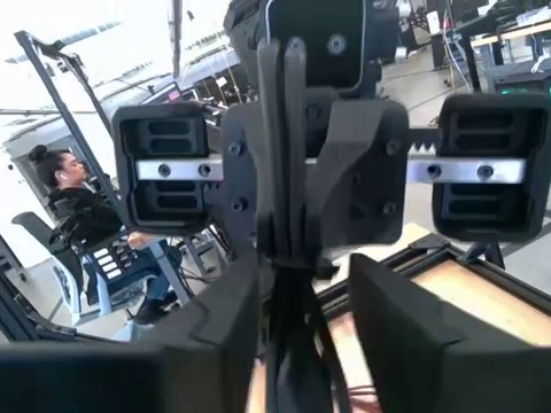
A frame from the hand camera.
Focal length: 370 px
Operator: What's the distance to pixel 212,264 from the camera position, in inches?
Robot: about 118.8 inches
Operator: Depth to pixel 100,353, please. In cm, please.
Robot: about 3.4 centimeters
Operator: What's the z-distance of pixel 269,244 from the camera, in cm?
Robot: about 9.9 centimeters
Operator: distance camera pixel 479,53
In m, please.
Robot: about 3.710 meters
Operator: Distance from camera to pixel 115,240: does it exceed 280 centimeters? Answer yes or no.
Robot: no
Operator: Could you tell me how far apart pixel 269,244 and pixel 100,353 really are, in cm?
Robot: about 6.7 centimeters
